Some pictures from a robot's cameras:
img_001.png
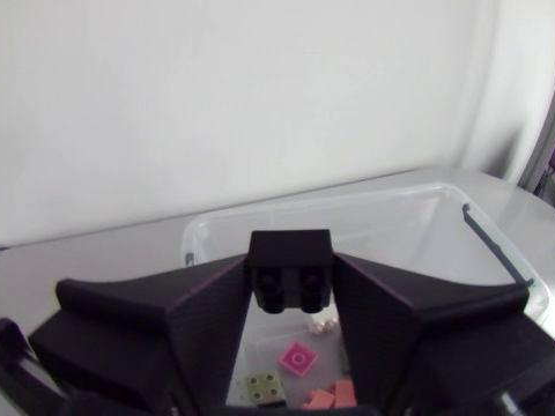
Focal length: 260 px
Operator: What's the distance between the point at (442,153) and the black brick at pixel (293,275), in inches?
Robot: 29.9 in
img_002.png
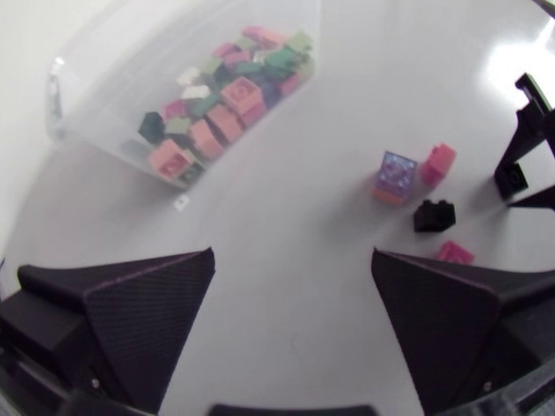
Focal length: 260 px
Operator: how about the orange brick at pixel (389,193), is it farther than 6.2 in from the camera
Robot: Yes
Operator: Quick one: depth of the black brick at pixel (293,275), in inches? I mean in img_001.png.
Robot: 3.6 in
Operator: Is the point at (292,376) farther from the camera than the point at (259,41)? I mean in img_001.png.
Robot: No
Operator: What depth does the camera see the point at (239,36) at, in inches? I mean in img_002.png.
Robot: 6.9 in
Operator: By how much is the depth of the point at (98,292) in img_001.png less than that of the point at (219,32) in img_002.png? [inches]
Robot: 4.5 in
